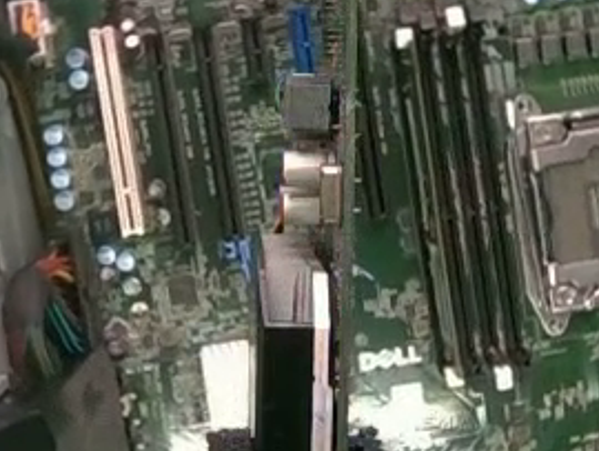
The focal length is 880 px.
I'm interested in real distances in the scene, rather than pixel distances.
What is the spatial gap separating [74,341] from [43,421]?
0.09 meters

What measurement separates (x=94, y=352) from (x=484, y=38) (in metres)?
0.20

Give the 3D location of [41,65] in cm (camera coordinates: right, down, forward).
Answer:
(-10.9, -6.7, 36.0)

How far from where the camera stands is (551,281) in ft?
1.23

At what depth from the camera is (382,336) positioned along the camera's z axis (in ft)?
1.24

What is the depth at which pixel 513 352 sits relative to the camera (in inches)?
14.81

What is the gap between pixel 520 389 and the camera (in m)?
0.38

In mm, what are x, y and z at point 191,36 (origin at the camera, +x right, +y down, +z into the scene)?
(-45, -78, 358)

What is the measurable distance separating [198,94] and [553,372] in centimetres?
19.3

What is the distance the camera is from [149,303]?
37.2cm

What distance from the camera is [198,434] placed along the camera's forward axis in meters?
0.38

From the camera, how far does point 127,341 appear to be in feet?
1.22

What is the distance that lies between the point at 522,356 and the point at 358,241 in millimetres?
83

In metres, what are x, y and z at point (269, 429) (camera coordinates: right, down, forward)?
(-0.005, 0.030, 0.131)

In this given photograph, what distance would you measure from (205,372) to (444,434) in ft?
0.35

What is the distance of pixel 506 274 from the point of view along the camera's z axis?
1.232ft

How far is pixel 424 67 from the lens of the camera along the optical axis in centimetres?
36.2

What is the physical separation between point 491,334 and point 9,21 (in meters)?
0.24
